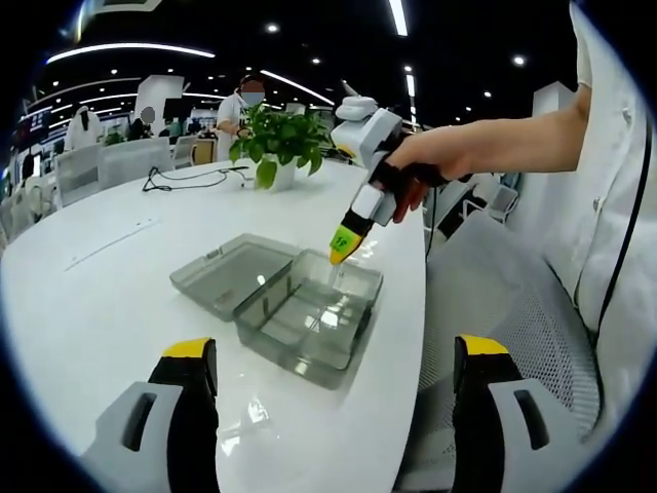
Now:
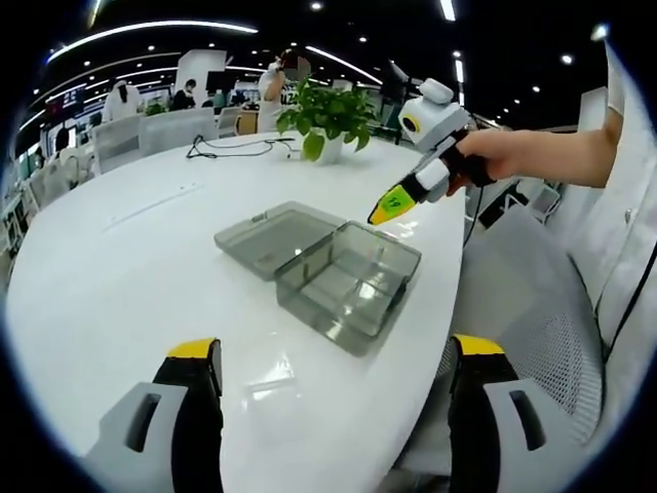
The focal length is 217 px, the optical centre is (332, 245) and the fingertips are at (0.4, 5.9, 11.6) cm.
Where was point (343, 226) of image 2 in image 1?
[300, 255]
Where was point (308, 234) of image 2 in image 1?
[265, 267]
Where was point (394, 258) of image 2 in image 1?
[355, 282]
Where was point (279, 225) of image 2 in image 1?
[235, 260]
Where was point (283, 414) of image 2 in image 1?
[265, 456]
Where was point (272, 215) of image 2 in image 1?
[227, 249]
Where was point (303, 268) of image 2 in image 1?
[262, 303]
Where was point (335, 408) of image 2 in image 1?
[317, 444]
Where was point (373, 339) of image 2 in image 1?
[342, 372]
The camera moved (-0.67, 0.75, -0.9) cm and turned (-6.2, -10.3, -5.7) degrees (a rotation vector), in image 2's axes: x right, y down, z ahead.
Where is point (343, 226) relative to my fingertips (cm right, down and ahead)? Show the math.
In image 1: (300, 255)
Lens distortion: small
With the camera's turn undone = (300, 255) rotated by (6.2, 10.3, 5.7) degrees = (340, 230)
Parallax in y = 230 − 226 = 4 px, too small to triangulate
Depth by eye ≈ 30.7 cm
Right of the camera = (x − centre x) × depth / focal length = (343 − 332) × 30.7 / 217 = 1.6 cm
Down from the camera = (y − centre y) × depth / focal length = (226 − 245) × 30.7 / 217 = -2.7 cm
From the fingertips = (right, down, depth) − fingertips = (1.6, -2.7, 30.7) − (0.4, 5.9, 11.6) = (1.2, -8.6, 19.1) cm
Between the fingers? no
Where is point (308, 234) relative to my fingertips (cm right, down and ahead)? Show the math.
In image 1: (265, 267)
Lens distortion: small
With the camera's turn undone = (265, 267) rotated by (6.2, 10.3, 5.7) degrees = (305, 238)
Parallax in y = 238 − 234 = 4 px, too small to triangulate
Depth by eye ≈ 30.9 cm
Right of the camera = (x − centre x) × depth / focal length = (308 − 332) × 30.9 / 217 = -3.4 cm
Down from the camera = (y − centre y) × depth / focal length = (234 − 245) × 30.9 / 217 = -1.6 cm
From the fingertips = (right, down, depth) − fingertips = (-3.4, -1.6, 30.9) − (0.4, 5.9, 11.6) = (-3.8, -7.5, 19.3) cm
Between the fingers? no
